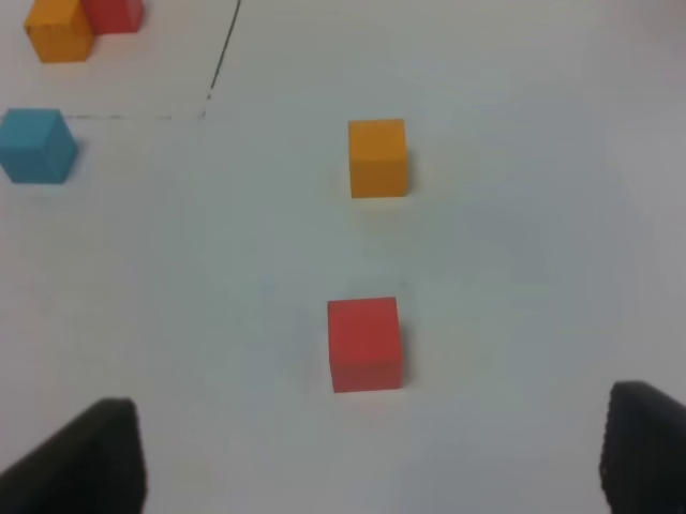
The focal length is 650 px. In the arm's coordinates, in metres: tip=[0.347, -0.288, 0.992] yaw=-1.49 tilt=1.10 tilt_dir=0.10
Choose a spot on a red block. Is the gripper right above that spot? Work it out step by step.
Red block: at (364, 343)
Where the gripper would land: below the image
Gap right in the image: about 0.011 m
Gap up in the image: about 0.134 m
Image right, in the arm's axes = (cos(yaw), sin(yaw)) = (cos(-1.49), sin(-1.49)) = (0.081, -0.997)
Image up, in the arm's axes = (-sin(yaw), cos(yaw)) = (0.997, 0.081)
Move = gap right * image right + gap up * image up = 0.011 * (0.081, -0.997) + 0.134 * (0.997, 0.081) = (0.134, 0.000) m
Target = tip + move = (0.347, -0.288) + (0.134, 0.000) = (0.481, -0.288) m
Distance to move = sqrt(0.134^2 + 0.000^2) = 0.134 m
Lined up (within 0.02 m)? 0.134 >= 0.02, so no
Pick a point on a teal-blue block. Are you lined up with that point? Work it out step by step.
Teal-blue block: at (38, 145)
Where the gripper would land: below the image
Gap right in the image: about -0.200 m
Gap up in the image: about 0.286 m
Image right, in the arm's axes = (cos(yaw), sin(yaw)) = (cos(-1.49), sin(-1.49)) = (0.081, -0.997)
Image up, in the arm's axes = (-sin(yaw), cos(yaw)) = (0.997, 0.081)
Move = gap right * image right + gap up * image up = -0.200 * (0.081, -0.997) + 0.286 * (0.997, 0.081) = (0.269, 0.223) m
Target = tip + move = (0.347, -0.288) + (0.269, 0.223) = (0.616, -0.065) m
Distance to move = sqrt(0.269^2 + 0.223^2) = 0.349 m
Lined up (within 0.02 m)? 0.349 >= 0.02, so no
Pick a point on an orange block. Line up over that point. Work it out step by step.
Orange block: at (377, 157)
Where the gripper would land: below the image
Gap right in the image: about 0.024 m
Gap up in the image: about 0.272 m
Image right, in the arm's axes = (cos(yaw), sin(yaw)) = (cos(-1.49), sin(-1.49)) = (0.081, -0.997)
Image up, in the arm's axes = (-sin(yaw), cos(yaw)) = (0.997, 0.081)
Move = gap right * image right + gap up * image up = 0.024 * (0.081, -0.997) + 0.272 * (0.997, 0.081) = (0.273, -0.002) m
Target = tip + move = (0.347, -0.288) + (0.273, -0.002) = (0.620, -0.290) m
Distance to move = sqrt(0.273^2 + (-0.002)^2) = 0.273 m
Lined up already (within 0.02 m)? 0.273 >= 0.02, so no
